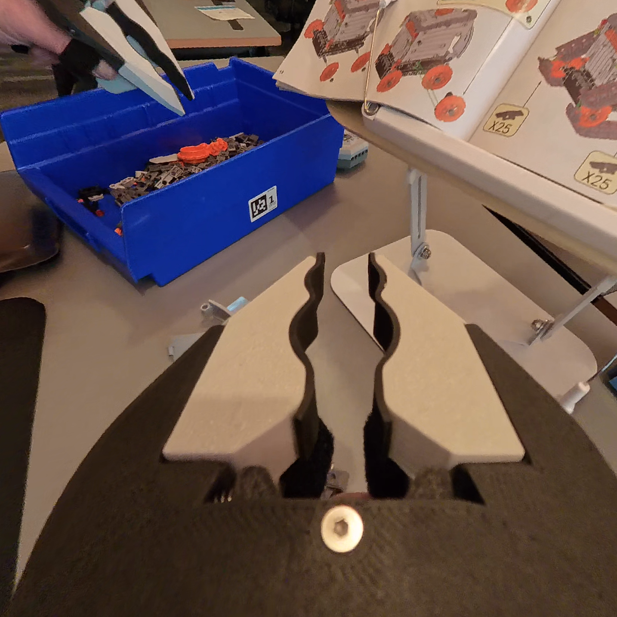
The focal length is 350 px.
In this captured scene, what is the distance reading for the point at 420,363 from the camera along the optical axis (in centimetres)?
8.0

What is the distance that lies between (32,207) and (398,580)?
0.491 metres

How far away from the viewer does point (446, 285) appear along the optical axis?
340 millimetres

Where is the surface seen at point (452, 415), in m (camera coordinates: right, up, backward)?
(0.030, -0.022, -0.068)

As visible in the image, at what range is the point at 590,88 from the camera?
5.97 inches

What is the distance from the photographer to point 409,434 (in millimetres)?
68

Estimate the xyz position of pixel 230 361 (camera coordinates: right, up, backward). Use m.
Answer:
(-0.017, -0.012, -0.085)

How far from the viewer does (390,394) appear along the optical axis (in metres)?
0.074

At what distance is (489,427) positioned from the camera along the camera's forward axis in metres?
0.065

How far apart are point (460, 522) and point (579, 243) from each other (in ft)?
0.572

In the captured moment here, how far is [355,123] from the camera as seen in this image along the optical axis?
23.8 cm

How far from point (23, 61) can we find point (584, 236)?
4722mm

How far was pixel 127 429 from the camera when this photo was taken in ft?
0.238

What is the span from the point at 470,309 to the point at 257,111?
406 millimetres

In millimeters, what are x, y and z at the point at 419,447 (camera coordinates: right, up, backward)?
(22, -27, -67)

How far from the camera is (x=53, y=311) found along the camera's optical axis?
33.8 cm

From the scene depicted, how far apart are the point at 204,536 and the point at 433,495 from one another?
0.035 meters
